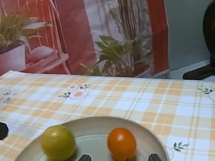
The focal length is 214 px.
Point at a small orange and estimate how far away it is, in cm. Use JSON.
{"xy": [122, 144], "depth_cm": 24.4}
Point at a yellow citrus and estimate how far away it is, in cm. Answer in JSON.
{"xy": [58, 143], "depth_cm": 25.4}
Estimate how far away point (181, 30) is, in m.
1.365
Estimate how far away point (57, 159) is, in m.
0.259
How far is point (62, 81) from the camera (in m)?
0.491
